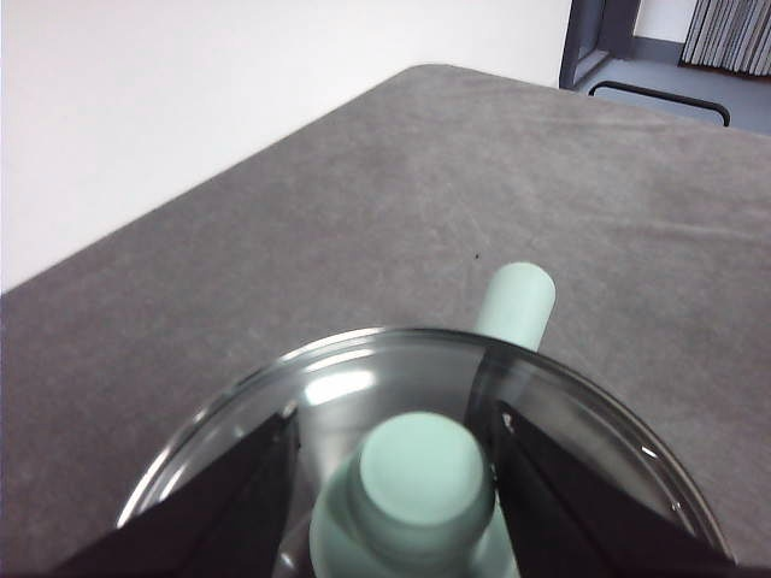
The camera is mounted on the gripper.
> What forward distance along the gripper's pointing direction separates the fingertips from the lid at (352, 379)? Answer in a sentence.
In the gripper's forward direction, the gap from the tips to the lid at (352, 379) measures 0.070 meters.
> Does the lid at (352, 379) appear on the right-hand side relative to the gripper?
no
